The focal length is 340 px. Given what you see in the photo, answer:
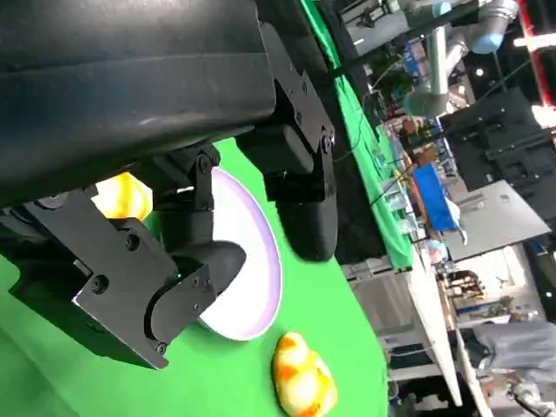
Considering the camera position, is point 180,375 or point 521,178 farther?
point 521,178

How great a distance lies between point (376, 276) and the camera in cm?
116.0

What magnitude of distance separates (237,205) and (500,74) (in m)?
5.245

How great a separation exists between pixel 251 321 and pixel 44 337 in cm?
21.6

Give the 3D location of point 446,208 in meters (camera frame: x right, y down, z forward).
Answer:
(0.519, -0.003, 1.085)

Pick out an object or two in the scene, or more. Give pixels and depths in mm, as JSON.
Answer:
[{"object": "plate", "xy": [261, 287], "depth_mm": 434}]

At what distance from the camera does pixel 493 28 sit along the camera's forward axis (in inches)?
55.84

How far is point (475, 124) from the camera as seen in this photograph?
6.801 ft

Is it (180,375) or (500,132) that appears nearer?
(180,375)

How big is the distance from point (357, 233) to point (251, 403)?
811 mm

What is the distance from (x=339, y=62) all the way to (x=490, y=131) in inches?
58.59

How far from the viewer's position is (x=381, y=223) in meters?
1.063

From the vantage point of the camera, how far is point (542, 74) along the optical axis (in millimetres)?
4291

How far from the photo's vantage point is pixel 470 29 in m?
1.486

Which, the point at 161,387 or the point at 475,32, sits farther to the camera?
the point at 475,32

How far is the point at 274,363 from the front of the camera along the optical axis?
1.335 ft

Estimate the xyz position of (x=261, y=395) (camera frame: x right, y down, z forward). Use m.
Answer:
(-0.024, 0.203, 0.369)

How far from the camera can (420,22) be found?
1.342 metres
